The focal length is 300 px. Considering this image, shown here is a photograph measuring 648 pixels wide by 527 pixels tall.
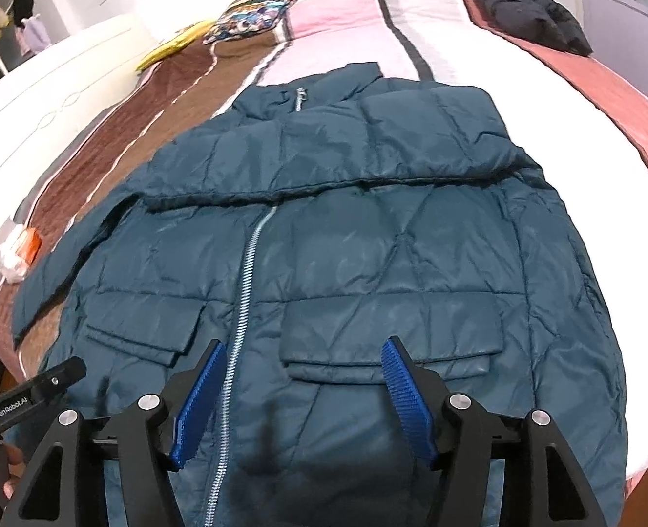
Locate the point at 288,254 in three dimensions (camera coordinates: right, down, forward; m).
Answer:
(-0.027, -0.007, 0.228)

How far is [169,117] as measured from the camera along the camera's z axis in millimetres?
640

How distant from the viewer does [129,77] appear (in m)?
1.080

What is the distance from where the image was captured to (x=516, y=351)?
0.501 feet

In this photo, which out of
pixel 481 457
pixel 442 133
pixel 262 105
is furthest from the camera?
pixel 262 105

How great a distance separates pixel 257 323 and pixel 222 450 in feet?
0.314

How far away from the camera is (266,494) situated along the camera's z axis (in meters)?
0.142

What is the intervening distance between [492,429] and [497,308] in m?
0.130

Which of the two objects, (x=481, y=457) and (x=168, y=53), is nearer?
(x=481, y=457)

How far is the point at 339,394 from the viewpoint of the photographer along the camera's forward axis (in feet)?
0.558

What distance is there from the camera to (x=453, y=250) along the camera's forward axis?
0.200 meters

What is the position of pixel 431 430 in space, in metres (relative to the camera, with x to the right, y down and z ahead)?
(0.029, 0.044, 0.066)

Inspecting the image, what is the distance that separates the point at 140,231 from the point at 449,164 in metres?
0.326

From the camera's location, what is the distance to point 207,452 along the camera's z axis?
0.541 ft

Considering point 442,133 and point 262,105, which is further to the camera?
point 262,105

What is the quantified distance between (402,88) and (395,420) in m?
0.407

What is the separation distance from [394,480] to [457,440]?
0.328ft

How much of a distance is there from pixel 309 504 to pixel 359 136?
0.310m

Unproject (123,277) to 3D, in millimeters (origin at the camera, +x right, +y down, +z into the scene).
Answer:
(-208, 14, 260)

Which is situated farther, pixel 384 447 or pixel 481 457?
pixel 384 447

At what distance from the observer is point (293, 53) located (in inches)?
28.47

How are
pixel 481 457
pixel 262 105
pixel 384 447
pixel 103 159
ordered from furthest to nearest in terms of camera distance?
1. pixel 103 159
2. pixel 262 105
3. pixel 384 447
4. pixel 481 457

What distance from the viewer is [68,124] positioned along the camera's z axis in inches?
31.70
